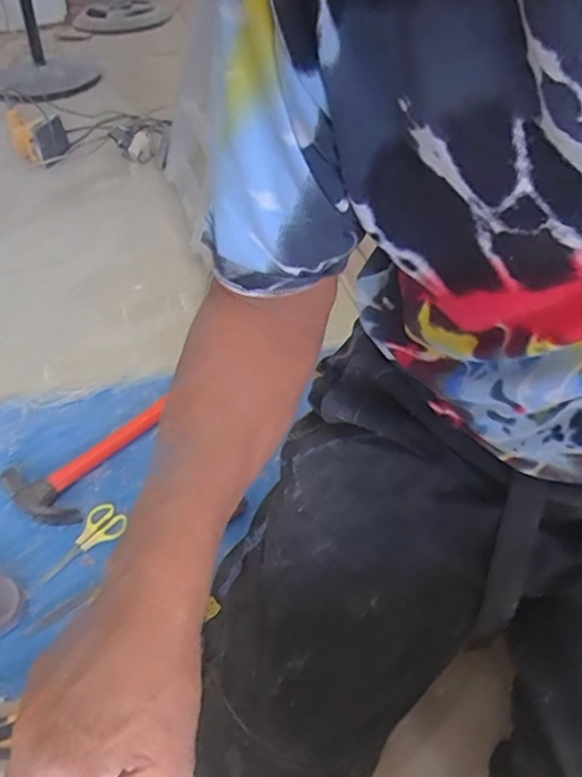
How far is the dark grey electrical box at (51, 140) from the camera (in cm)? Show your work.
Opposite edges: (42, 121), (59, 159)
Real span ≈ 11.4 cm
Span in pixels = sqrt((59 - 42)^2 + (159 - 121)^2) = 42 px
Focal length ≈ 580 px
Depth = focal length * real span / span in pixels = 580 * 11.4 / 42 = 157.4 cm
